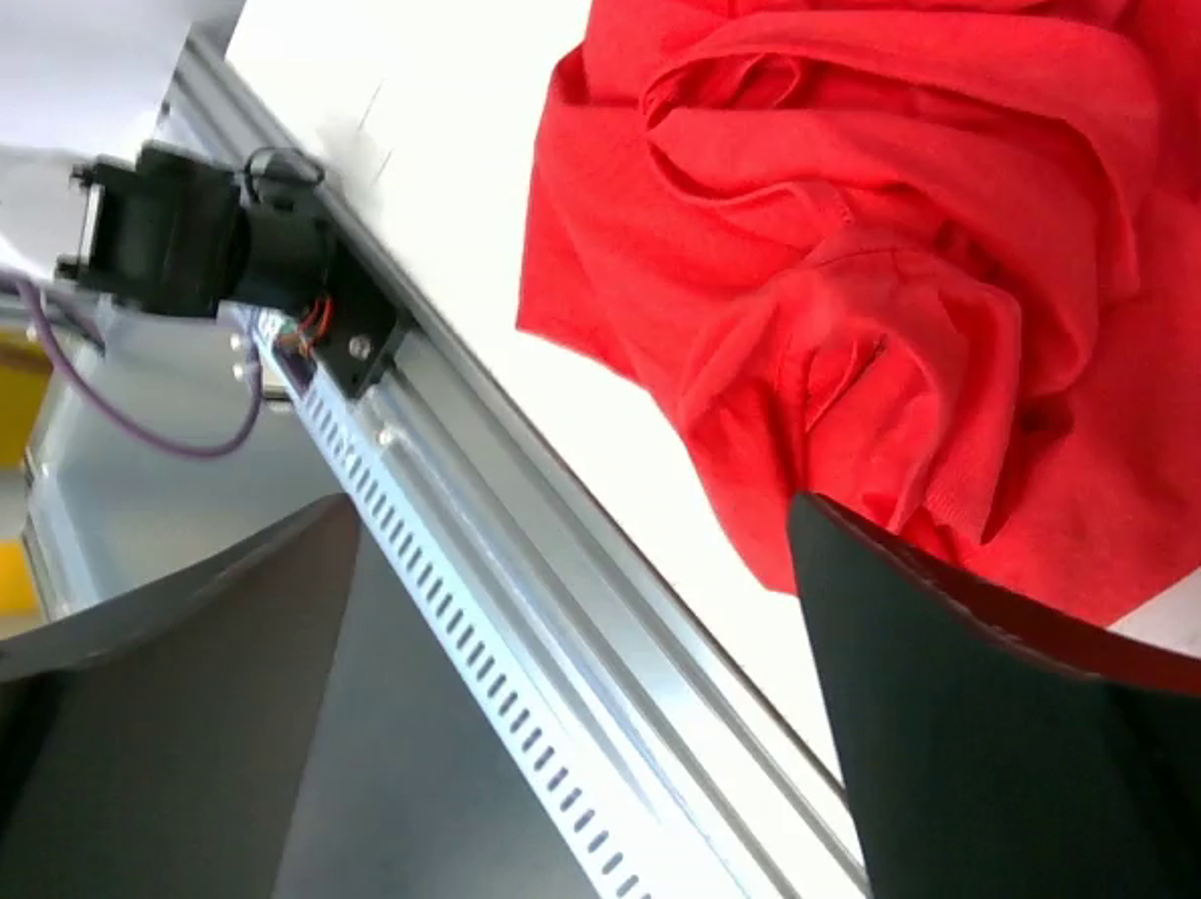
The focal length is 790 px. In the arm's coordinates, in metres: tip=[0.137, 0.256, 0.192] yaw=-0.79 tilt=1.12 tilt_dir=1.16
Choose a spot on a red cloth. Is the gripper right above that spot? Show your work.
Red cloth: at (878, 192)
Going straight down, the gripper lands at: (877, 511)
Gap right in the picture ≈ 0.030 m
Gap up in the picture ≈ 0.090 m
Picture right, in the arm's axes = (cos(yaw), sin(yaw)) = (cos(-0.79), sin(-0.79)) = (0.704, -0.710)
Picture up, in the arm's axes = (-sin(yaw), cos(yaw)) = (0.710, 0.704)
Move = gap right × picture right + gap up × picture up = 0.030 × (0.704, -0.710) + 0.090 × (0.710, 0.704) = (0.085, 0.042) m
Target = tip + move = (0.137, 0.256) + (0.085, 0.042) = (0.222, 0.298) m
Distance to move = √(0.085² + 0.042²) = 0.095 m
Lined up (within 0.02 m)? 0.095 ≥ 0.02, so no
